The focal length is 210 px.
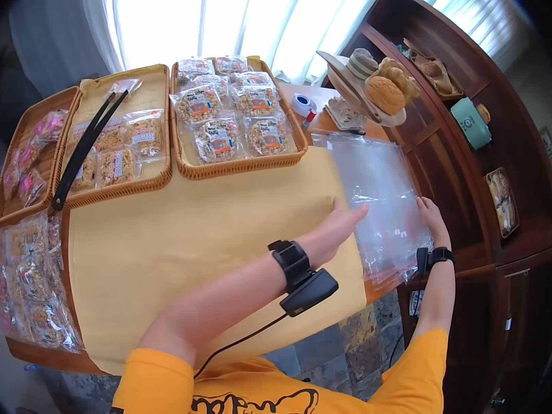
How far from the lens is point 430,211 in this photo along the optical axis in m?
0.427

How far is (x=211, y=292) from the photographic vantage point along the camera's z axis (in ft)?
0.701

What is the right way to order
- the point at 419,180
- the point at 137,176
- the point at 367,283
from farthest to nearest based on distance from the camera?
1. the point at 419,180
2. the point at 367,283
3. the point at 137,176

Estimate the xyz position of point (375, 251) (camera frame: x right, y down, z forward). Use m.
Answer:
(0.212, 0.092, 0.408)

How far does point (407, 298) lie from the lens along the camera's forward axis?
43.58 inches

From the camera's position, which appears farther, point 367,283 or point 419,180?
point 419,180

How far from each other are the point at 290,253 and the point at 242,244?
0.370 feet

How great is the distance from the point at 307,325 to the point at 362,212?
0.220 metres

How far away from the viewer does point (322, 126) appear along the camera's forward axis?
525 millimetres

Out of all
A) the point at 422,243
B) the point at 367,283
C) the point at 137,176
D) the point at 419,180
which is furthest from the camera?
the point at 419,180

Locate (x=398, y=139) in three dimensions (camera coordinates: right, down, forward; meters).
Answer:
(0.953, -0.525, 1.389)

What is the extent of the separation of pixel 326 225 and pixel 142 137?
0.344 metres

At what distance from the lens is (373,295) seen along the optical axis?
0.382 metres

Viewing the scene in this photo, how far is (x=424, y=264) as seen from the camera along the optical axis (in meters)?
0.380

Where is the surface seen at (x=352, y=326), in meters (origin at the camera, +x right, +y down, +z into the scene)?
(0.484, 0.734, 1.104)

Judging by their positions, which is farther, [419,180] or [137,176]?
[419,180]

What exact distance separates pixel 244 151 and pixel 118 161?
0.229 meters

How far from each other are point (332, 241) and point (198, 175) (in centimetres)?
24.0

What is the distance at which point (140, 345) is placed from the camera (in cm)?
16.3

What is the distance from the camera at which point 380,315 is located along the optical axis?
1.216 m

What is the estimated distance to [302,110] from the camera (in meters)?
0.479

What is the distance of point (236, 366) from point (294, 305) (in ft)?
0.770
